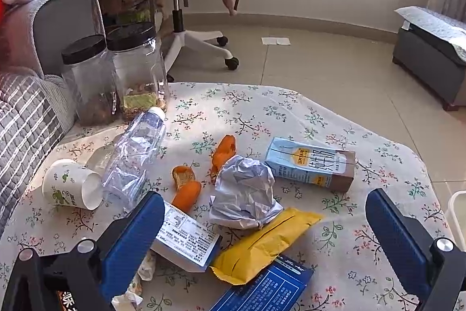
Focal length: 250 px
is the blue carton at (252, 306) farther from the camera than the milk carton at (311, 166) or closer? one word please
closer

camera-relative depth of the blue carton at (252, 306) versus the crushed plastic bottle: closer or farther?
closer

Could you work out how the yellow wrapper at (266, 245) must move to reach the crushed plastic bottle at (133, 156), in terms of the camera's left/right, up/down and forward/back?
7.1 in left, 2.8 in up and 3.3 in forward

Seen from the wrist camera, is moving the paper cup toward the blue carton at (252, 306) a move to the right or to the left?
right

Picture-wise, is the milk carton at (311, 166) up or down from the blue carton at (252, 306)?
up

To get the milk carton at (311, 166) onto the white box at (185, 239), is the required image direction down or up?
down

